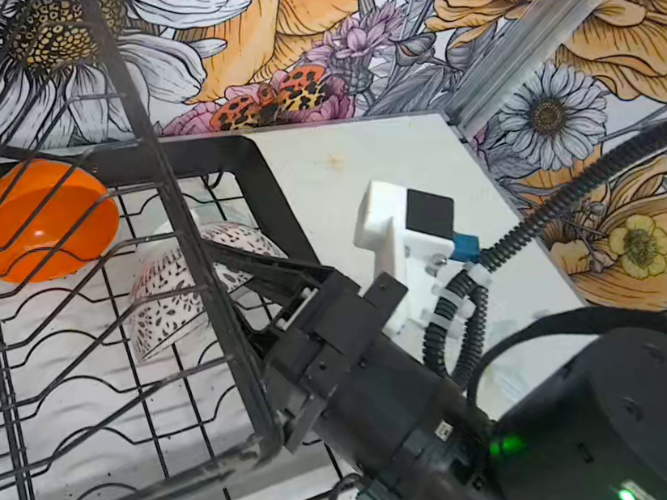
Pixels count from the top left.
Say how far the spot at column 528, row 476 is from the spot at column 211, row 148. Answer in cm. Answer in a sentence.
The estimated distance from the spot at column 211, row 148 to the spot at column 528, row 476 is 36.3 centimetres.
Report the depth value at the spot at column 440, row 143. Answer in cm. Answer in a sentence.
Looking through the camera, the spot at column 440, row 143 is about 76.3 centimetres away.
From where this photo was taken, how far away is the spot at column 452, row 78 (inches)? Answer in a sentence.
Measured from the camera, the spot at column 452, row 78 is 31.2 inches away.
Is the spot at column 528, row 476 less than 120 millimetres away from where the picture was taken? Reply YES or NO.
NO
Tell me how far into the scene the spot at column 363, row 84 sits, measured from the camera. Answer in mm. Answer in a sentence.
In this image, the depth of the spot at column 363, row 84 is roughly 695 millimetres.
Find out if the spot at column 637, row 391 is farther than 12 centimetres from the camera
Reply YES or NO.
YES
